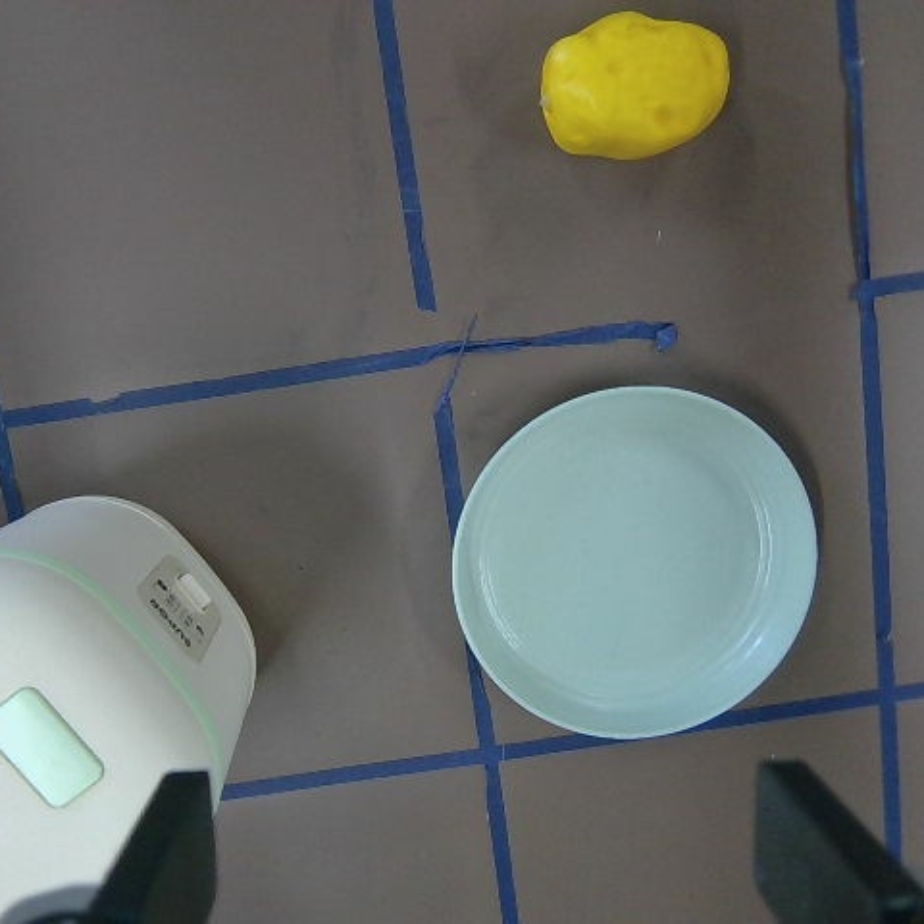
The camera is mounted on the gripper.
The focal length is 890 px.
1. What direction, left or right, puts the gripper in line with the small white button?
Left.
